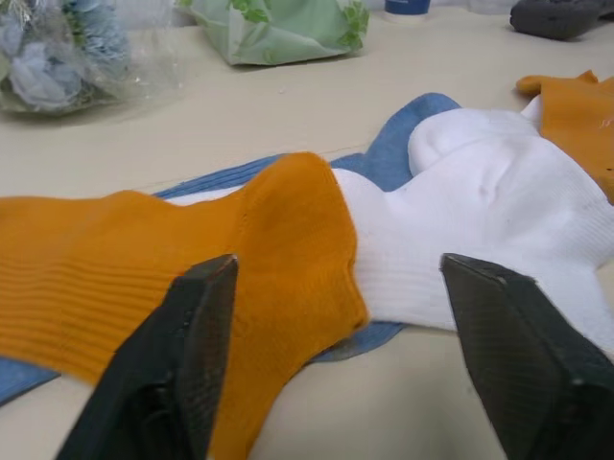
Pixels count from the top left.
> distance from camera to the surface at [106, 267]?
5.2 inches
> What is the true 3D distance from the surface at [440, 153] to the surface at [527, 239]?
2.5 inches
> Of the surface at [527, 239] and the surface at [204, 326], which lies nearer to the camera?
the surface at [204, 326]
